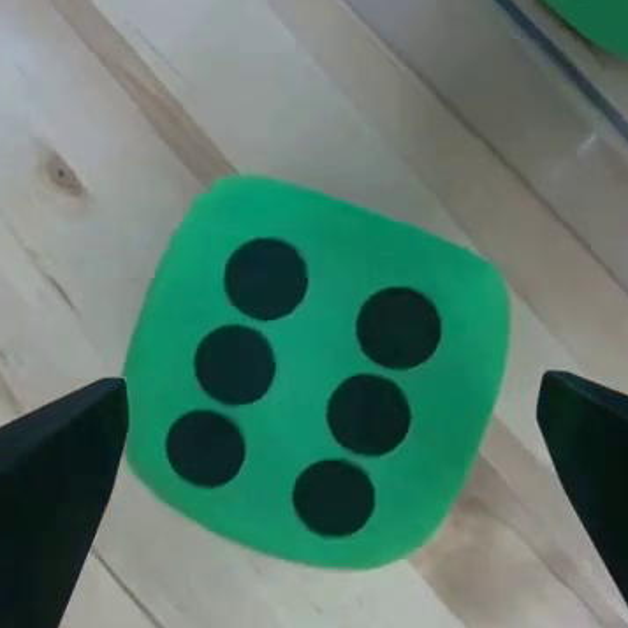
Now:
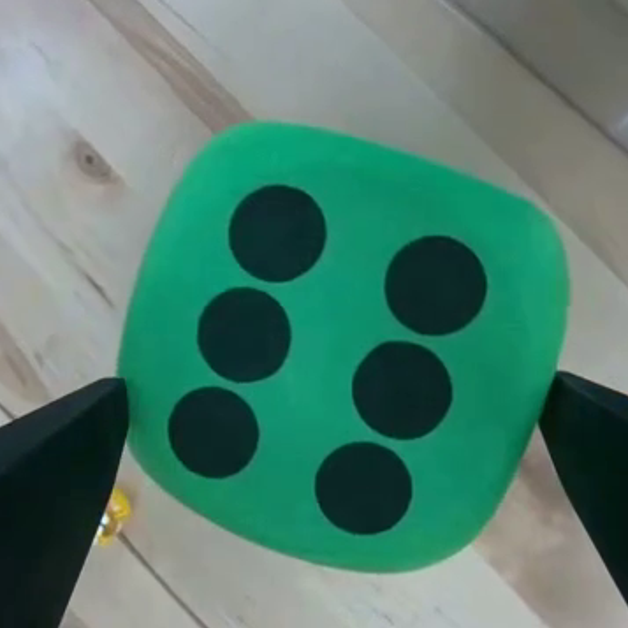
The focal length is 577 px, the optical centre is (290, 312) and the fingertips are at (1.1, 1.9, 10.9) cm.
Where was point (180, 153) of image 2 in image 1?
[146, 173]
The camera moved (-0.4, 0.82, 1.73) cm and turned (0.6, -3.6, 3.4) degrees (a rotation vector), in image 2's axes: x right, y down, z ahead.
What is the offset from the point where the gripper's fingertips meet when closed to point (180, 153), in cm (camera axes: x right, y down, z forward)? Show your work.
Same point in image 1: (146, 173)
Lens distortion: small
Corrected for the turn = (146, 173) rotated by (-0.6, 3.6, -3.4) degrees = (177, 189)
Disparity in y = 189 - 153 = 36 px
Pixels from centre = 189 - 312 = -123 px
Depth = (focal length * move down - pixels from centre * move ahead) / disparity = (577 * 0.82 - (-123) * 1.73) / 36 = (473.14 - (-212.79)) / 36 = 685.93 / 36 = 19.1 cm
Right of the camera = (x - centre x) * depth / focal length = (180 - 290) * 19.1 / 577 = -3.6 cm
Down from the camera = (y - centre y) * depth / focal length = (153 - 312) * 19.1 / 577 = -5.3 cm
From the fingertips = (right, down, depth) - fingertips = (-3.6, -5.3, 19.1) - (1.1, 1.9, 10.9) = (-4.7, -7.2, 8.2) cm
Would closing now pinch that exact spot? no
